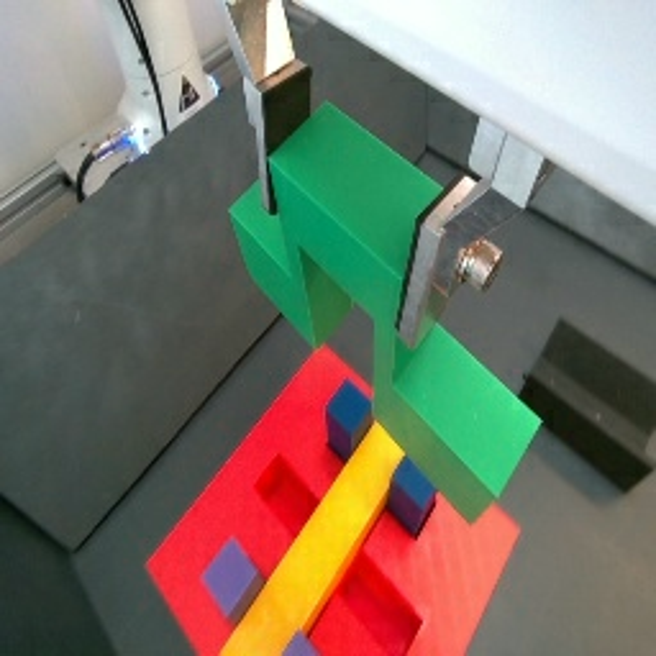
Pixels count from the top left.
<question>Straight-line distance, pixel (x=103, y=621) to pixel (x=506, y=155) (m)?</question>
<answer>0.448 m.</answer>
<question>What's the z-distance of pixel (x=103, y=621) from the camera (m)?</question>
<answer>0.378 m.</answer>
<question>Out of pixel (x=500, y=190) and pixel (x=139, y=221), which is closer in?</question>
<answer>Pixel (x=500, y=190).</answer>
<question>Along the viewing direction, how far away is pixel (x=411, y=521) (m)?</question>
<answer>0.328 m.</answer>
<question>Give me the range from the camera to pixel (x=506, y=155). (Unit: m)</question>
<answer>0.092 m.</answer>
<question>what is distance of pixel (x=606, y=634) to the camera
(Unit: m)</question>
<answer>0.347 m.</answer>
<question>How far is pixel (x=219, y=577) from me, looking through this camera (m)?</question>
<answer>0.287 m.</answer>
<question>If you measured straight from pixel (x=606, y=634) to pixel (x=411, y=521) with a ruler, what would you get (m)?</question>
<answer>0.193 m.</answer>
